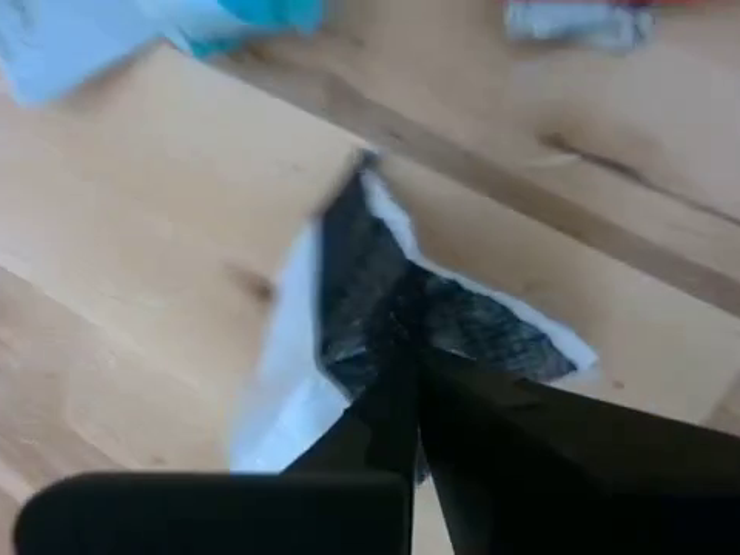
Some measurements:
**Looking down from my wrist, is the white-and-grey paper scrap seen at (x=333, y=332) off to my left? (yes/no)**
yes

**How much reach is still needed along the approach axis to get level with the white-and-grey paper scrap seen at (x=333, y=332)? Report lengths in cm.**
0.9

